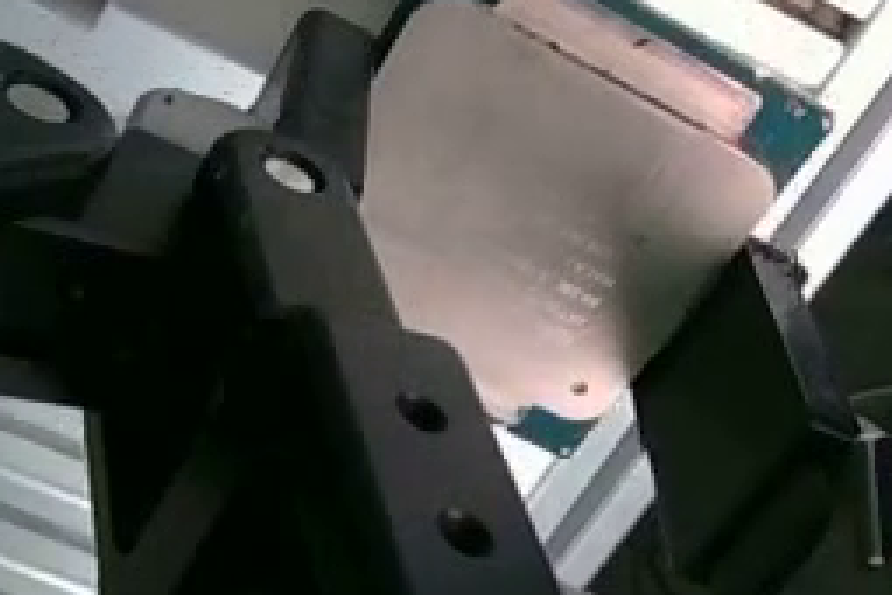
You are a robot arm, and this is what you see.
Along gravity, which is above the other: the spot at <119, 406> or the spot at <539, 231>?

the spot at <119, 406>

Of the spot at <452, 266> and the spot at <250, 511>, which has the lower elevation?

the spot at <452, 266>

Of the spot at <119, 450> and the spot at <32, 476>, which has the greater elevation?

the spot at <119, 450>

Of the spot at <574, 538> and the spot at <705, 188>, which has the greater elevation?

the spot at <705, 188>

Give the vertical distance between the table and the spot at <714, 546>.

approximately 25.0 centimetres

